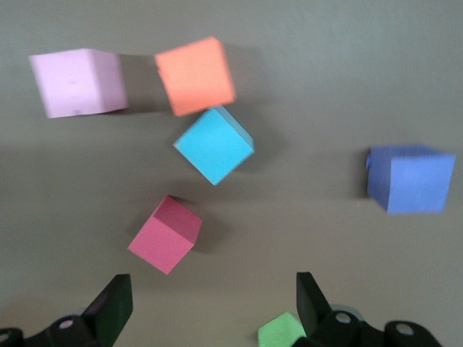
(1) If this photo were printed on thin paper and viewed through the back against a light, would the purple block at (79, 81) appear to the right or left of the light blue cube at (215, 144)? Return JSON.
Solution: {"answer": "right"}
(2) Which arrow key, left or right, moves a cursor on this image from the reddish-pink cube at (168, 235) toward the purple block at (79, 81)? Return JSON.
Solution: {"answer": "left"}
(3) If the photo is trimmed a little at a time from the top, which of the light blue cube at (215, 144) or the purple block at (79, 81) gets cut off first? Return JSON.
Solution: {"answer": "the purple block"}
(4) Which is safer from a crop that removes the bottom part of the photo, the light blue cube at (215, 144) or the reddish-pink cube at (168, 235)? Return JSON.
Solution: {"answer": "the light blue cube"}
